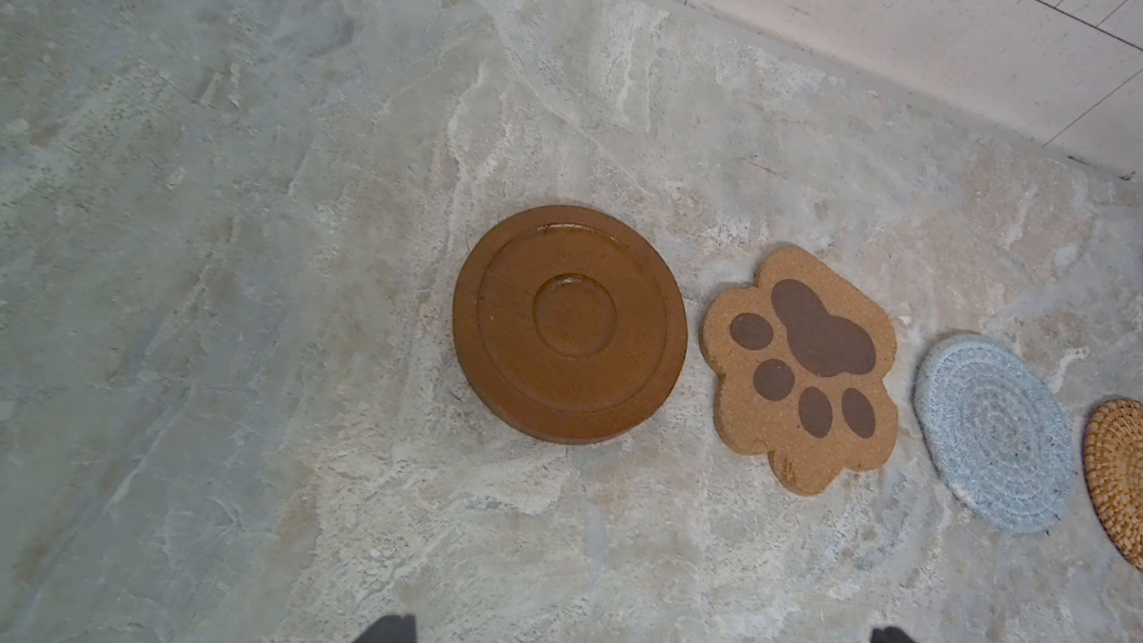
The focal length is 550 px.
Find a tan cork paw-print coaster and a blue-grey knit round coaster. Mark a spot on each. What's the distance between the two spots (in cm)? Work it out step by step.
Tan cork paw-print coaster: pixel (801, 367), depth ≈ 28.8 cm
Blue-grey knit round coaster: pixel (992, 431), depth ≈ 31.2 cm
Difference across the image ≈ 12.1 cm
Depth difference = 31.2 − 28.8 = 2.4 cm
Distance = √(difference across the image² + depth difference²) = √(12.1² + 2.4²) = 12.3 cm
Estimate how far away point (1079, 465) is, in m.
0.333
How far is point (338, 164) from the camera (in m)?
0.256
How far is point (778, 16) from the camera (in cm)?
39.7
